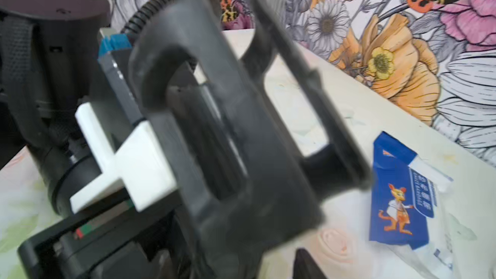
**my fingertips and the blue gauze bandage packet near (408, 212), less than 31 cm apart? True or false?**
True

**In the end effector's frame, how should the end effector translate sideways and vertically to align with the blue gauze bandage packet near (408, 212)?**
Right: 17.7 cm, down: 10.8 cm

